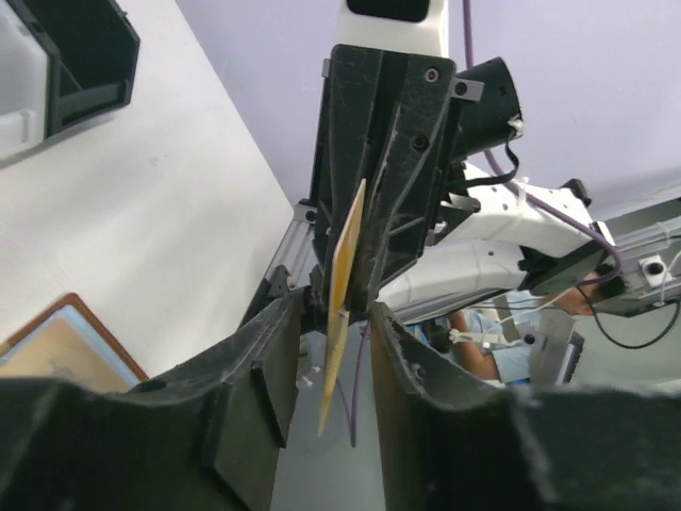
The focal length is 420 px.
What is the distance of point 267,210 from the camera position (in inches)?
26.49

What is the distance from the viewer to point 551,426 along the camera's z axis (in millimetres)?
32

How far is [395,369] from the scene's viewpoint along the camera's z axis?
0.282 ft

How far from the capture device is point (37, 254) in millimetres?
300

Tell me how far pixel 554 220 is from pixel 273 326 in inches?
15.18

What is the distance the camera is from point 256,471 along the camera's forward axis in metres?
0.095

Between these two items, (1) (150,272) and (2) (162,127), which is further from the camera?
(2) (162,127)

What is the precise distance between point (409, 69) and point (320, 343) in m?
0.549

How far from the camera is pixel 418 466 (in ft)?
0.201

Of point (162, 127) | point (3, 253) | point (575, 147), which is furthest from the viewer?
point (575, 147)

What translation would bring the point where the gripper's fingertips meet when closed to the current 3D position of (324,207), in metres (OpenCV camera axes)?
(-0.006, -0.043, 0.063)

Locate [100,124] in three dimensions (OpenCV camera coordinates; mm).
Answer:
(-236, -131, 398)

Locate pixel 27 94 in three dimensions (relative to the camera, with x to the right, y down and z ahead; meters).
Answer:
(-0.212, -0.110, 0.275)

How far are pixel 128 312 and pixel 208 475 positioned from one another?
0.334m

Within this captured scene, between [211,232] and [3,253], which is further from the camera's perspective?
[211,232]

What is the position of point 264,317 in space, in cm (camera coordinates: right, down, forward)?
(-2.3, 1.6, 11.8)

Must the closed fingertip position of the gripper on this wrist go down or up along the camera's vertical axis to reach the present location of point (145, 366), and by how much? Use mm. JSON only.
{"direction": "down", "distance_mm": 76}

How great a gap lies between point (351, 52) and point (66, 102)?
250mm

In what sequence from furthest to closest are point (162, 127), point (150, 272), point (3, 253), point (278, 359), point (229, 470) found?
point (162, 127) > point (150, 272) > point (3, 253) > point (278, 359) > point (229, 470)

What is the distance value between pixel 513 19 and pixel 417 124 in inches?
23.21

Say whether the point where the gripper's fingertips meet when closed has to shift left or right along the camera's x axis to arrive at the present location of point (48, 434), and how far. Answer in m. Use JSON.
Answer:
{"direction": "left", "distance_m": 0.020}

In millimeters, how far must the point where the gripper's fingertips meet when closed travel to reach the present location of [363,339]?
688

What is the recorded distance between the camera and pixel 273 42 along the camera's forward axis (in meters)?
0.673

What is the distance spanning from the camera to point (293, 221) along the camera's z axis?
74.4 centimetres

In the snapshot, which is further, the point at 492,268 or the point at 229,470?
the point at 492,268

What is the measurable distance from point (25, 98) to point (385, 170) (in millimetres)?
261

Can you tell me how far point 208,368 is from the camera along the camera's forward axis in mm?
82
